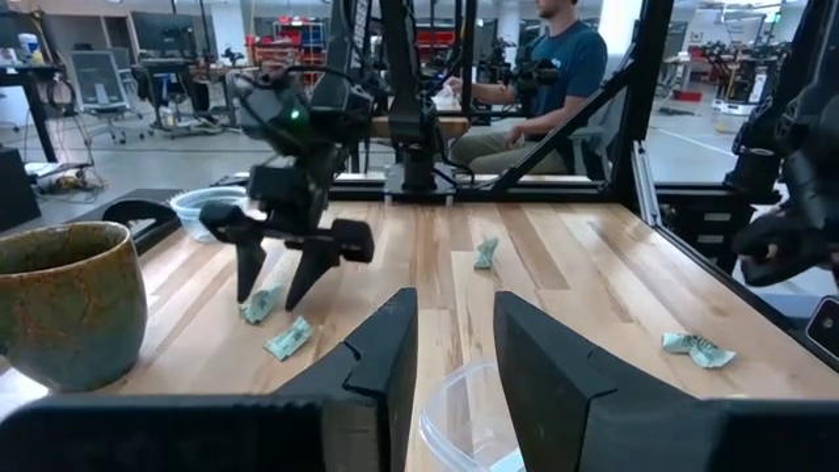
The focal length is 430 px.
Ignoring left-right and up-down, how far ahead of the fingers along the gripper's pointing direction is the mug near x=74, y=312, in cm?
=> 15.8 centimeters.
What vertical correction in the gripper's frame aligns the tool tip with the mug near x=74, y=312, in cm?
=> Down 9.2 centimeters.
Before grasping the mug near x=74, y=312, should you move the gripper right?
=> Nope.
